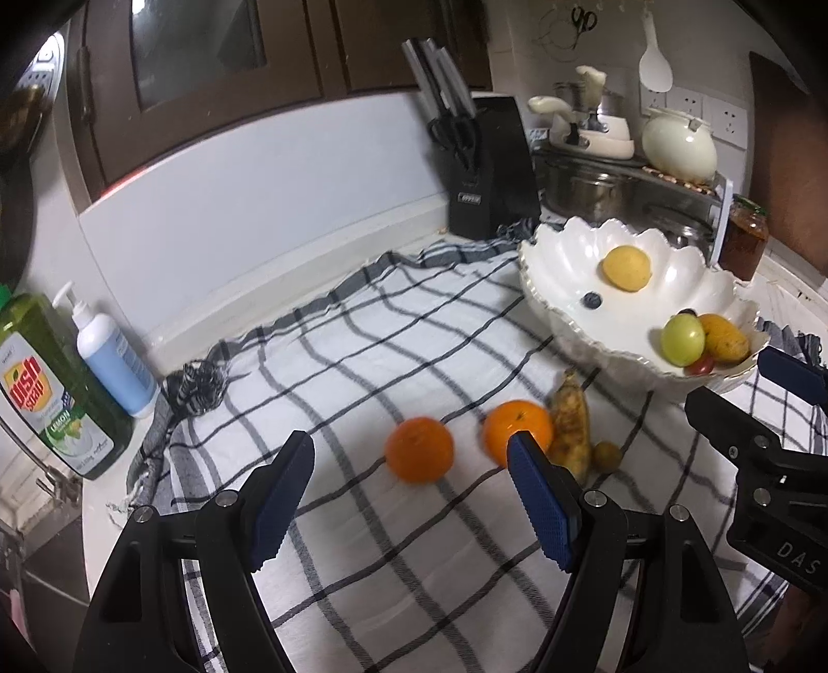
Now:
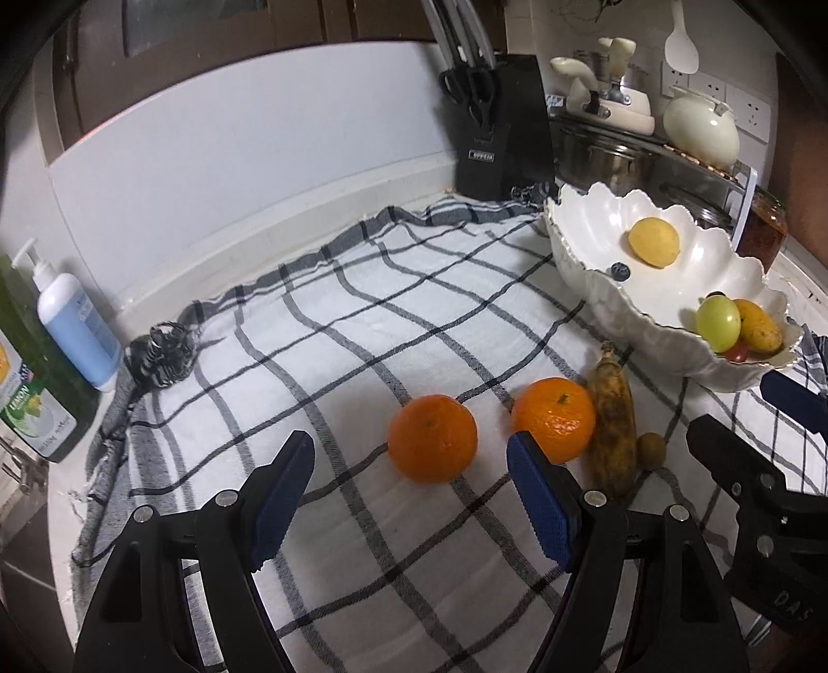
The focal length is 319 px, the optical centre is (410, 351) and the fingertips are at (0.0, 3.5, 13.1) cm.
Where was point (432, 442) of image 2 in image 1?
[417, 452]
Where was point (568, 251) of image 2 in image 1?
[534, 292]
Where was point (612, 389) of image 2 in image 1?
[570, 407]
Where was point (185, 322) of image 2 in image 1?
[213, 359]
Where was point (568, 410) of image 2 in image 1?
[526, 425]
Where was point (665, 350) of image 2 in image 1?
[616, 372]
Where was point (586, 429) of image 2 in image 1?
[543, 439]
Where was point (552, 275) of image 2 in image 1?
[531, 309]
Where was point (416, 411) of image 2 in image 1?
[405, 429]
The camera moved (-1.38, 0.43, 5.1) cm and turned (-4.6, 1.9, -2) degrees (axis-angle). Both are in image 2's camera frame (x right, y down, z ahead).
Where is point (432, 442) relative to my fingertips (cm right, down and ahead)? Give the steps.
In image 1: (417, 452)
Lens distortion: small
Without the rotation = (417, 452) rotated by (4.6, -1.9, 2) degrees = (403, 424)
Disparity in x = 403 - 432 = -29 px
Pixels from centre = 403 - 410 = -7 px
Depth = (focal length * move right - pixels from centre * move ahead) / disparity = (319 * (-1.38) - (-7) * 5.1) / (-29) = (-440.22 - (-35.7)) / (-29) = -404.52 / (-29) = 13.9 cm
Right of the camera = (x - centre x) * depth / focal length = (432 - 410) * 13.9 / 319 = 1.0 cm
Down from the camera = (y - centre y) * depth / focal length = (442 - 351) * 13.9 / 319 = 4.0 cm
Offset = (right, down, depth) - fingertips = (1.0, 4.0, 13.9) - (0.0, 3.5, 13.1) = (1.0, 0.5, 0.8) cm
Between the fingers? maybe
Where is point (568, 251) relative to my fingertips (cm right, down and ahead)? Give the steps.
In image 1: (534, 292)
Lens distortion: too large to triangulate
Depth: about 19.2 cm
Right of the camera: about 10.9 cm
Down from the camera: about -6.9 cm
Offset = (right, down, depth) - fingertips = (10.9, -6.9, 19.2) - (0.0, 3.5, 13.1) = (10.9, -10.4, 6.1) cm
Between the fingers? no
